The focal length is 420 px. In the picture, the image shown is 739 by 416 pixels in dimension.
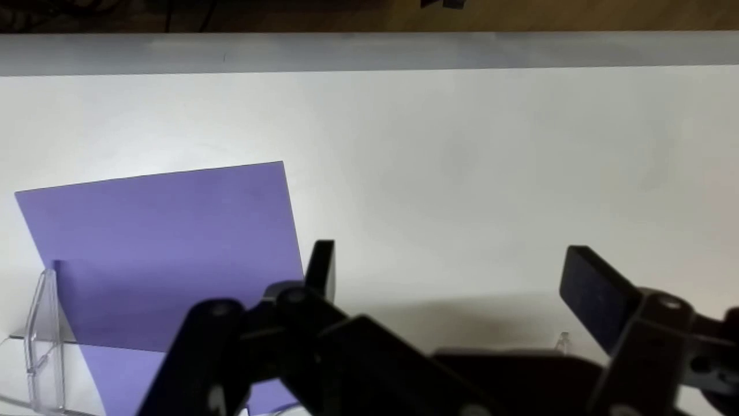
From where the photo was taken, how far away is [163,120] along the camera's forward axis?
0.41 metres

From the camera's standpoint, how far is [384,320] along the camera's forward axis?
520 millimetres

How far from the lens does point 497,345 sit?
55.6cm

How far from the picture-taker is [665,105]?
466 mm

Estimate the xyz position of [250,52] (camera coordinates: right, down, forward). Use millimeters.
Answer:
(-115, -150, 403)

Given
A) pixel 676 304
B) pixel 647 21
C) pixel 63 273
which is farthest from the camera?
pixel 647 21

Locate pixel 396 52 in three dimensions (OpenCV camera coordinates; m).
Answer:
(0.024, -0.156, 0.419)

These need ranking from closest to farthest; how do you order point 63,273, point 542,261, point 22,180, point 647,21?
point 22,180
point 63,273
point 542,261
point 647,21

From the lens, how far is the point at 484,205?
1.581 ft

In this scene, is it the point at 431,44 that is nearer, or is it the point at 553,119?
the point at 431,44

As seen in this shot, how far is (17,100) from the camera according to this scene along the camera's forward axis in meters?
0.38

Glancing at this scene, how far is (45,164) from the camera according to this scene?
406mm

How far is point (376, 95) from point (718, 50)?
14.79 inches

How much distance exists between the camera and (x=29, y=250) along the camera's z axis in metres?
0.43

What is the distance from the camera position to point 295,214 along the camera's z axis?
1.500ft

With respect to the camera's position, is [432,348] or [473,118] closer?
[473,118]

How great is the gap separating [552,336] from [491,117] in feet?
1.02

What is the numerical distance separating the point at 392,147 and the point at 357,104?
58 mm

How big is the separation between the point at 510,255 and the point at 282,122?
30.6 centimetres

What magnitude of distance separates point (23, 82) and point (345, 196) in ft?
1.02

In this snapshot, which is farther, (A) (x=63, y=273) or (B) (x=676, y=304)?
(A) (x=63, y=273)

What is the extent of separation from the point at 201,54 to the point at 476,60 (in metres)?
0.27

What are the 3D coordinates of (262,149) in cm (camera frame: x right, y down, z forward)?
(-11.0, -6.2, 42.8)
